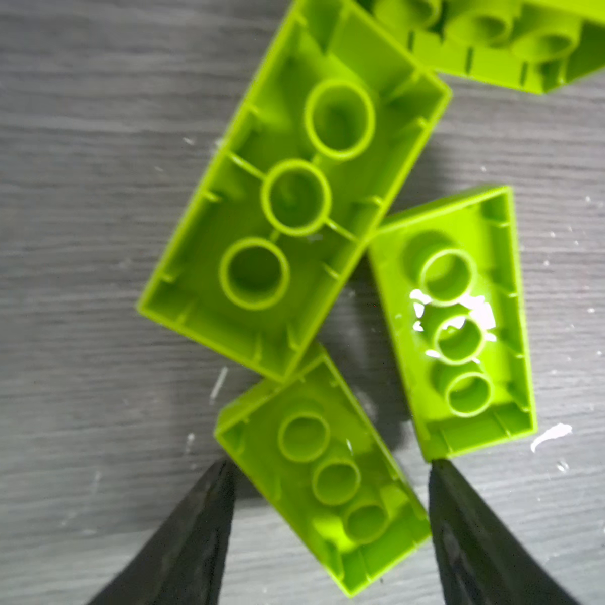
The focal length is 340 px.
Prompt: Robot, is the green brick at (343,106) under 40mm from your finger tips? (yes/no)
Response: No.

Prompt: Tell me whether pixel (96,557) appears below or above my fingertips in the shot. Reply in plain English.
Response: In the shot, pixel (96,557) is below the fingertips.

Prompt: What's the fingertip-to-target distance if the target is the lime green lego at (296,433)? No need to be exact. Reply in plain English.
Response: Straight-line range from the fingertips to the lime green lego at (296,433): 2cm.

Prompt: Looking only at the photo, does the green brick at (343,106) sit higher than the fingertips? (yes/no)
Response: Yes.

